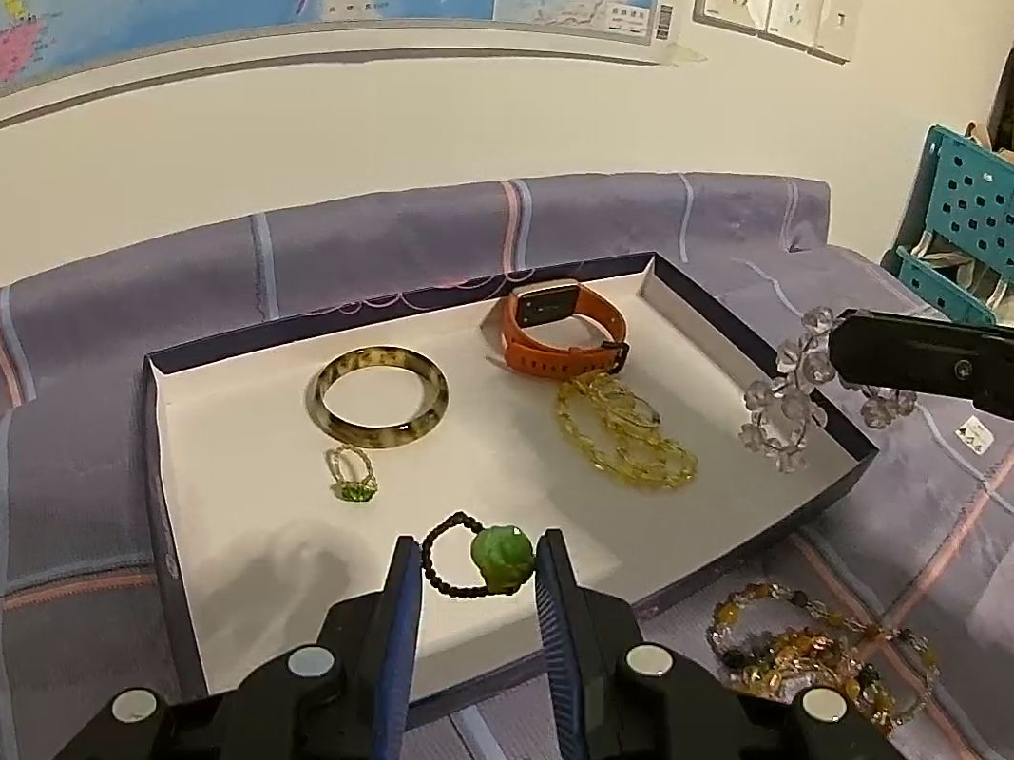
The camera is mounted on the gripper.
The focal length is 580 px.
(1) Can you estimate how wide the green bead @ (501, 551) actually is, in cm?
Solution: 1.3 cm
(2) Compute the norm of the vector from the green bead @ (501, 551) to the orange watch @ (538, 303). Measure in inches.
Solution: 8.4 in
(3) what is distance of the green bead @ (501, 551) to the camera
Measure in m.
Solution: 0.125 m
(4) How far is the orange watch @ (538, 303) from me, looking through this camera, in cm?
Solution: 31.6 cm
